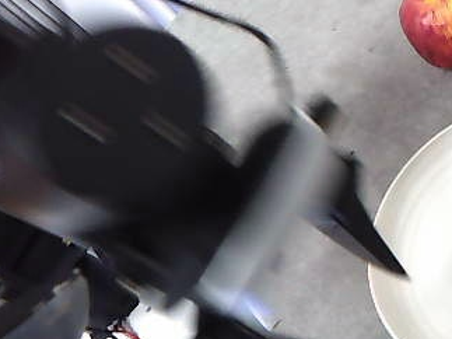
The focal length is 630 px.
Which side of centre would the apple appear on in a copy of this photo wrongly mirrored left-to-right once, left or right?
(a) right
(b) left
(b) left
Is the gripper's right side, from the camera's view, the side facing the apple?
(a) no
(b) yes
(b) yes
